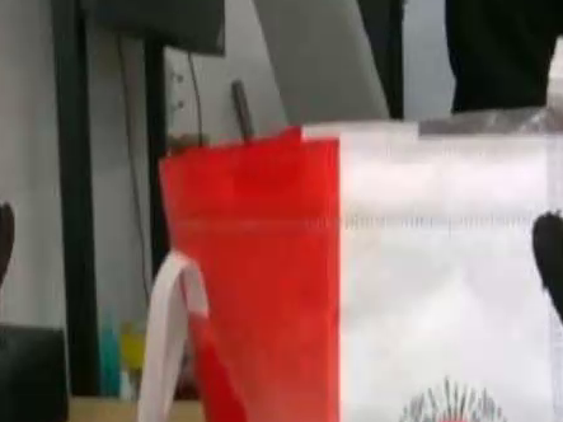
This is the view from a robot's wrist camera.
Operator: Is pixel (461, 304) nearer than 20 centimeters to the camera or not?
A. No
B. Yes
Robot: A
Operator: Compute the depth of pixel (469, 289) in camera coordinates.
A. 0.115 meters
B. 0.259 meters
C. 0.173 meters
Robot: B
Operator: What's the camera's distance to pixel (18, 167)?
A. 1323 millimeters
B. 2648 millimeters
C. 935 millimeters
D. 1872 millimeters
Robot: C
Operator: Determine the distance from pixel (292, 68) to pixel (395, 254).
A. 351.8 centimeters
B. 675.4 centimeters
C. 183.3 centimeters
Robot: C
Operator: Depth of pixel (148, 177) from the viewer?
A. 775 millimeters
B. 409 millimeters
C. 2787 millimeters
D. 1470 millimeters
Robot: D
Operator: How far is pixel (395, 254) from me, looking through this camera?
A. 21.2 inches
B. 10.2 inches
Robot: B
